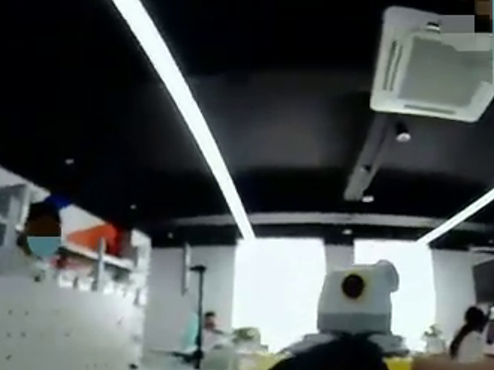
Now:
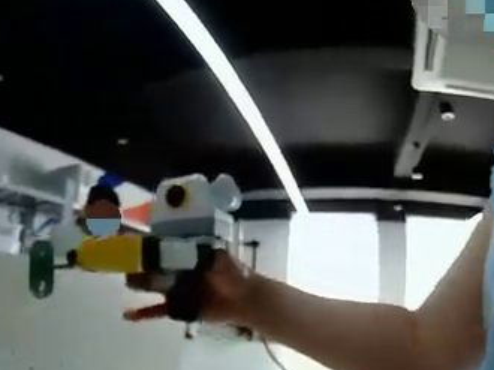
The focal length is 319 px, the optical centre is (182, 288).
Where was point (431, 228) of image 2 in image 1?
[380, 251]
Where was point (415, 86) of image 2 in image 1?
[373, 106]
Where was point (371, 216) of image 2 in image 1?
[319, 241]
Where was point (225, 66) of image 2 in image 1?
[179, 82]
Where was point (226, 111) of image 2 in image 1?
[177, 133]
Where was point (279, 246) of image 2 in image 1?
[225, 272]
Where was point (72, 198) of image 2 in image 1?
[15, 218]
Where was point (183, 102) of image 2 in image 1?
[134, 122]
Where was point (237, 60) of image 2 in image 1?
[192, 78]
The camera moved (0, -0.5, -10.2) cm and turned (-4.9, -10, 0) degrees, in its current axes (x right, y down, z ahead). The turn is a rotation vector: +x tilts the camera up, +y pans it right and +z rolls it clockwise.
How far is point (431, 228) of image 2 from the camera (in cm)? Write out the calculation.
Same point in image 1: (380, 251)
Lens distortion: too large to triangulate
Estimated depth ≈ 409.1 cm
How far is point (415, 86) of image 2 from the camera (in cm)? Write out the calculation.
Same point in image 1: (373, 106)
Lens distortion: too large to triangulate
Estimated depth ≈ 139.5 cm
